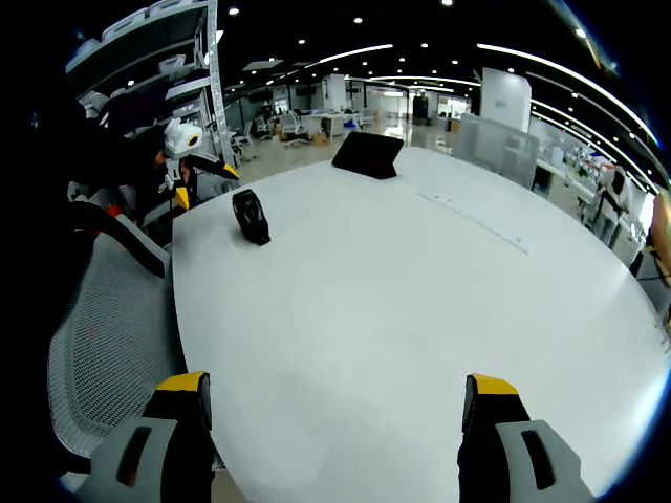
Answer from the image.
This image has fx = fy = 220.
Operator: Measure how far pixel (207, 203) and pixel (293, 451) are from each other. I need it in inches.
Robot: 26.6 inches.
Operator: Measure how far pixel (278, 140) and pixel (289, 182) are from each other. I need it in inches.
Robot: 171.4 inches.
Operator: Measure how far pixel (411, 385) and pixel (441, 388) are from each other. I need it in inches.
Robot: 1.3 inches.
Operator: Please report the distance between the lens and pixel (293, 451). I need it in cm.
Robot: 14.9 centimetres.
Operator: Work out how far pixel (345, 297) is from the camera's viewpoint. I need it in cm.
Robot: 28.6 centimetres.
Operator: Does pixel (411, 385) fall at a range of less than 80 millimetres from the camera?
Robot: Nope.
